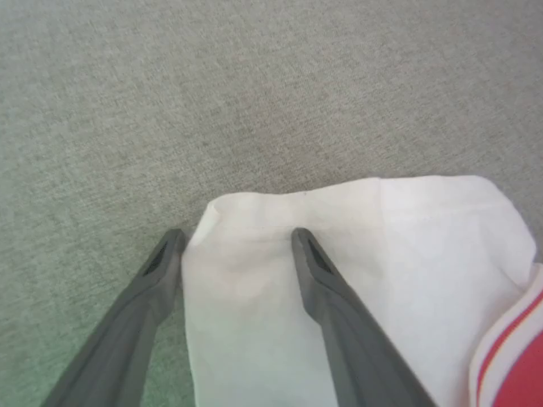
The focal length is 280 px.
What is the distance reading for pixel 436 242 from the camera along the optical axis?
12.3cm

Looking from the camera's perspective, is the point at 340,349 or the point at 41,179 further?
the point at 41,179

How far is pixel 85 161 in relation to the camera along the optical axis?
99 mm

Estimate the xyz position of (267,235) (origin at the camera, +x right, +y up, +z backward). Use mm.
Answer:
(-2, -12, -105)

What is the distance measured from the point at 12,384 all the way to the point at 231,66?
141 mm

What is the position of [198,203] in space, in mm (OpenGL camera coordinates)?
(-28, 0, -105)

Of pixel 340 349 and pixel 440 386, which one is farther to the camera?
pixel 440 386

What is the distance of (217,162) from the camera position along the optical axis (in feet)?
0.36

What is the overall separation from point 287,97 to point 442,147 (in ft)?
0.26

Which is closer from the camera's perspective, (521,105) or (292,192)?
(292,192)

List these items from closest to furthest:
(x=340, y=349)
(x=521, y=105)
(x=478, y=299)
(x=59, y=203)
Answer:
(x=340, y=349)
(x=59, y=203)
(x=478, y=299)
(x=521, y=105)

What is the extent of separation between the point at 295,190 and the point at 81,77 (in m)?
0.10

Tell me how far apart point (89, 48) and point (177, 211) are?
0.275ft

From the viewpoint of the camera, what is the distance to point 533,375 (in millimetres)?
114

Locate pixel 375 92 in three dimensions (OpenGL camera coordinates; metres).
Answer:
(0.050, 0.054, -0.138)

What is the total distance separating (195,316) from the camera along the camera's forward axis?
0.309 feet

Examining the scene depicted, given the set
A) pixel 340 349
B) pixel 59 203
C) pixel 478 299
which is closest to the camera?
pixel 340 349

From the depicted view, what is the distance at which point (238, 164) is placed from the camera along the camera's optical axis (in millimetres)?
112

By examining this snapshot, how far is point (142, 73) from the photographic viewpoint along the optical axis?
11.3 cm

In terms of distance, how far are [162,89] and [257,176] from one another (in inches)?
2.17

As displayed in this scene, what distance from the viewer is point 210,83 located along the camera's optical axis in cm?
11.9

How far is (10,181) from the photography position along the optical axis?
0.09 m

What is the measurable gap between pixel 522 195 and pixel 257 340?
14.6cm
